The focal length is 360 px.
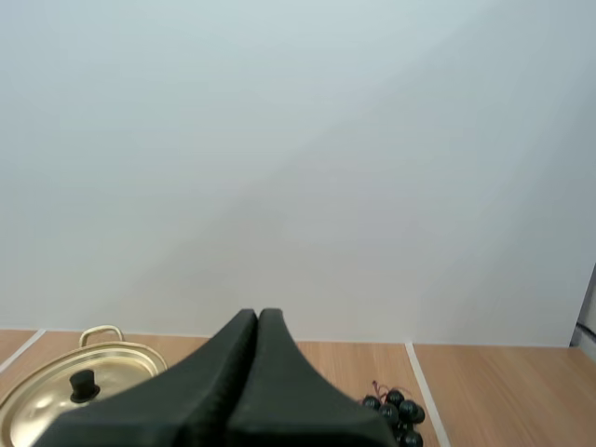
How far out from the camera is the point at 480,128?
45.9 centimetres

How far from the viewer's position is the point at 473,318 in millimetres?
561

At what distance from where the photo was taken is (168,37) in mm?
437

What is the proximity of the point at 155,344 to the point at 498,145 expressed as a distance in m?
0.585

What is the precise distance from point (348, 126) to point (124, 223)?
351 mm

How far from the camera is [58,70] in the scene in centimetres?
45.5

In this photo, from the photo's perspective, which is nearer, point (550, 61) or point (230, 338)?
point (230, 338)

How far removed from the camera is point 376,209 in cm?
50.4

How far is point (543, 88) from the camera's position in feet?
1.440

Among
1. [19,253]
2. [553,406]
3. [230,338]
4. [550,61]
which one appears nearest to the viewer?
[230,338]

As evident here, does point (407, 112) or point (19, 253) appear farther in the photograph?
point (19, 253)

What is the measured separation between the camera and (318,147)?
0.477m

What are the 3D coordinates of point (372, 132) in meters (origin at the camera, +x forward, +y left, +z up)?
(0.467, -0.091, 0.122)

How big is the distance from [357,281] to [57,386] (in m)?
0.398

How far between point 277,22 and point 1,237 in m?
0.517

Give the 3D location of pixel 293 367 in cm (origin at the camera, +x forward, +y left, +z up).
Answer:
(7.6, 0.2, -3.0)

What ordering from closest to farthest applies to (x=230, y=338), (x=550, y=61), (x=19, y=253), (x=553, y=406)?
(x=230, y=338)
(x=550, y=61)
(x=553, y=406)
(x=19, y=253)

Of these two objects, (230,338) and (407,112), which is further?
(407,112)

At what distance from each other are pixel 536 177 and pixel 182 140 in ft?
1.564

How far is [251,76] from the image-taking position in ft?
1.473

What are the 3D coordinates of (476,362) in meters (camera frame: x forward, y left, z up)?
(0.539, -0.262, -0.205)

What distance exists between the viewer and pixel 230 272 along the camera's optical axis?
1.808 feet

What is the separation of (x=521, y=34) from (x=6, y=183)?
27.88 inches
